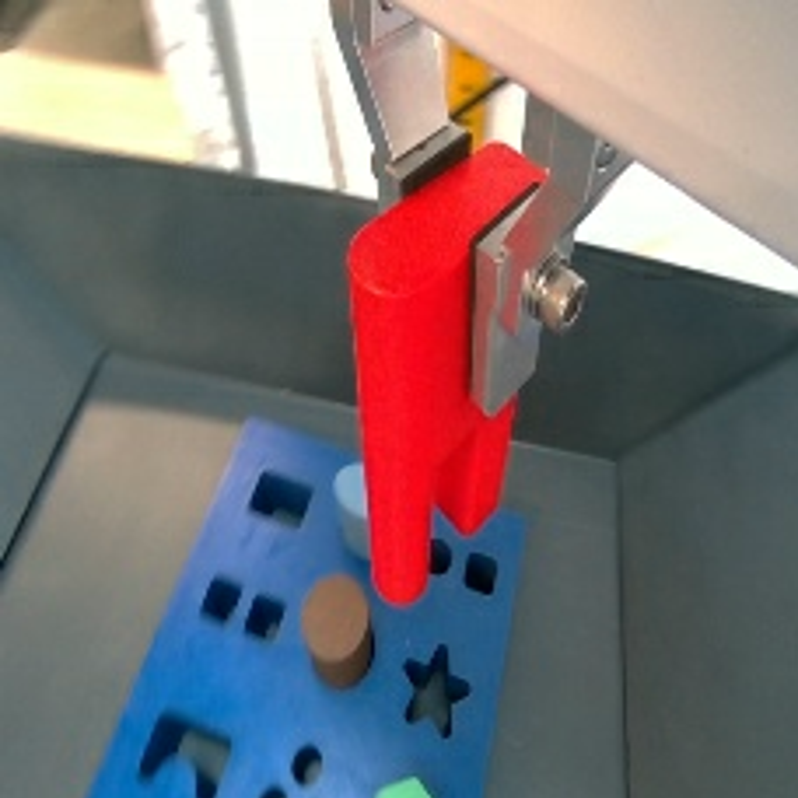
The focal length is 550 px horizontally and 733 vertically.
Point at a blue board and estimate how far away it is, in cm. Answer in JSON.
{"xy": [229, 761], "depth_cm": 33.6}
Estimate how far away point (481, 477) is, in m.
0.185
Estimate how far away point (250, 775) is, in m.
0.334
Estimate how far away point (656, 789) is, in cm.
37.3
